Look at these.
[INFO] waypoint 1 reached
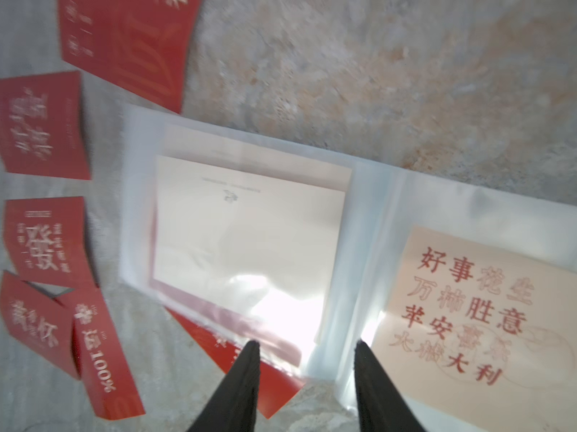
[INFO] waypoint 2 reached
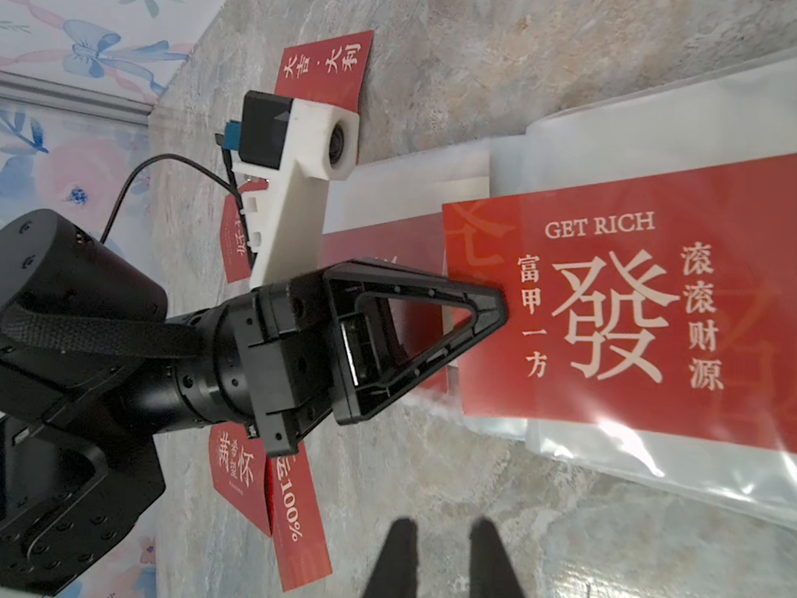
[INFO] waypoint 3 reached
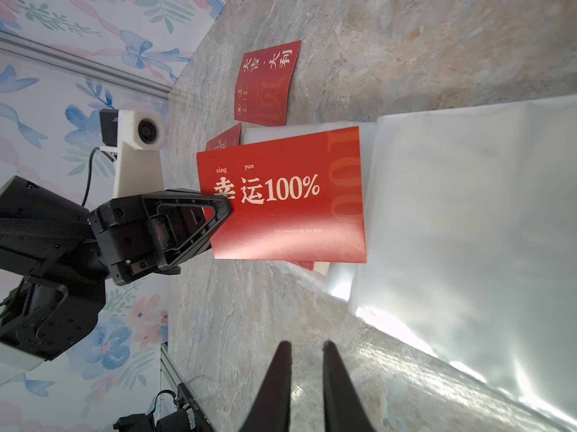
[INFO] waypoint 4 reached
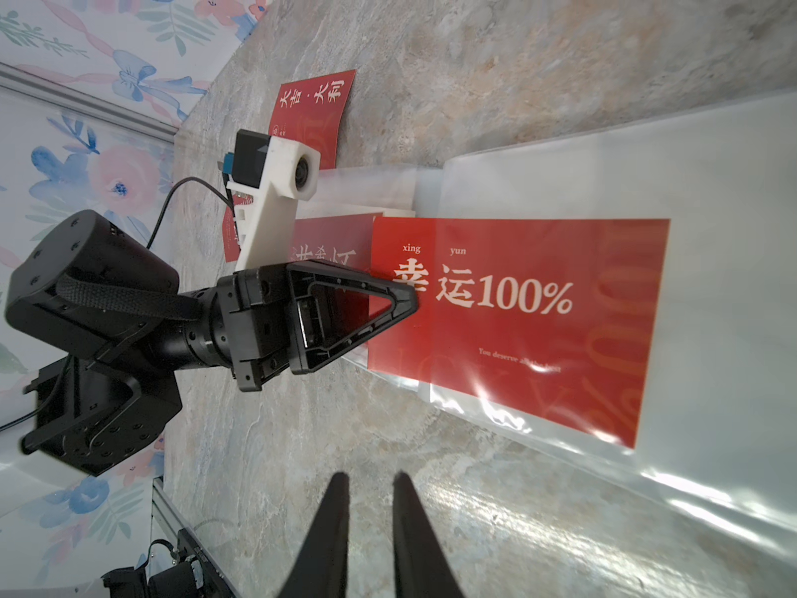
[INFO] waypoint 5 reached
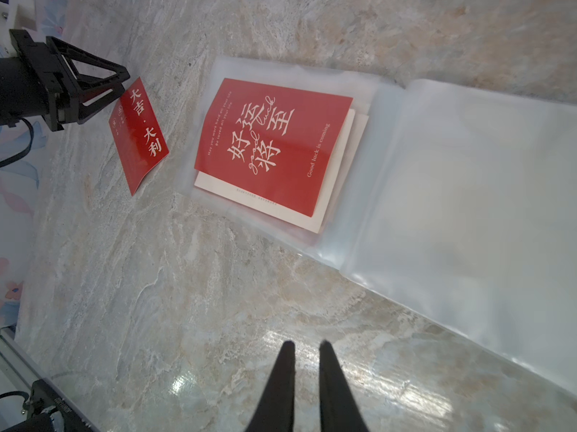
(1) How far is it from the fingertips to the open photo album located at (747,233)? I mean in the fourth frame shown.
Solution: around 6.5 inches
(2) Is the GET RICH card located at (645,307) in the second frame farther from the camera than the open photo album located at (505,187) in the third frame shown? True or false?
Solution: true
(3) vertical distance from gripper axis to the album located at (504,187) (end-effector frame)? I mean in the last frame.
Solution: up 1.2 inches
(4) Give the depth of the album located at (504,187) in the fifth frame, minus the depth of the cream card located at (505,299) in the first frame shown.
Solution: 1.4 inches
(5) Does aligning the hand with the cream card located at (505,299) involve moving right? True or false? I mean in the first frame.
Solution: true
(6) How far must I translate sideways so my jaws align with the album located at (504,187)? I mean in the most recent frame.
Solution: right 5.0 inches
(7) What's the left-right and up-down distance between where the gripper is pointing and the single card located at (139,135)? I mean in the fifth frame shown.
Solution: left 11.1 inches and up 0.9 inches
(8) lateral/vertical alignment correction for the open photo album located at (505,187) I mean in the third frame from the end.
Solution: right 4.1 inches and up 1.7 inches
